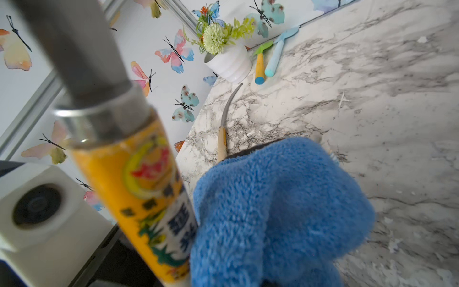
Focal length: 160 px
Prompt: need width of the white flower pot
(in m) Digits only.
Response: 0.116

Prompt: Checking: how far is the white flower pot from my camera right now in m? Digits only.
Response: 0.466

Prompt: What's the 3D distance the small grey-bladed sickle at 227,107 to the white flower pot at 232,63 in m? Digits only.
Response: 0.119

